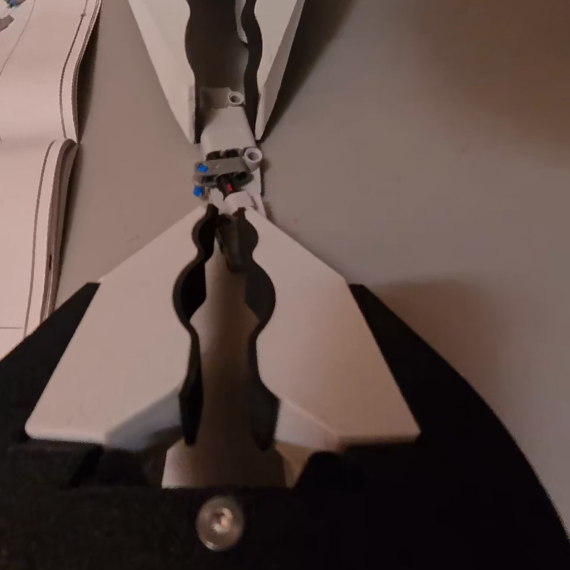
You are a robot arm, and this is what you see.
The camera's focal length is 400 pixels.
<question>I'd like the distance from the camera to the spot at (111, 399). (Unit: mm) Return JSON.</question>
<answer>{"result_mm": 67}</answer>
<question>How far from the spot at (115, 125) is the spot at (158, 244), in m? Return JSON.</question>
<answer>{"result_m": 0.114}</answer>
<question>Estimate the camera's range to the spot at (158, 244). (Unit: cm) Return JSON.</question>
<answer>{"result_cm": 10.6}</answer>
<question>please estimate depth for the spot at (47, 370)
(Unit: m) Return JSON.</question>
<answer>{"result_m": 0.070}</answer>
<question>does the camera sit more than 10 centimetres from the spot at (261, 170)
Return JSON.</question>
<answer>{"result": true}</answer>
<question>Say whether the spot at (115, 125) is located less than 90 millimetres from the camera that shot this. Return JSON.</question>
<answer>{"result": false}</answer>
